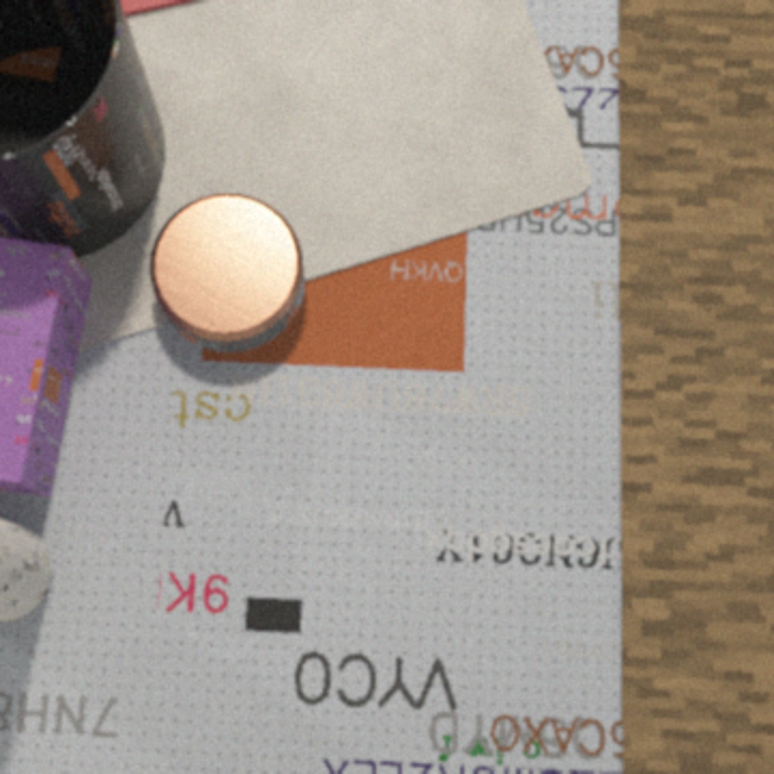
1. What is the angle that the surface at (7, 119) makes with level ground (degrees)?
~0°.
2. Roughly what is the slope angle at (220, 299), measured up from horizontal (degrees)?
~0°.
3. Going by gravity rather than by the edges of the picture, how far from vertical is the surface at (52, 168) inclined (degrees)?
~0°.
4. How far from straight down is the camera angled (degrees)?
~12°.
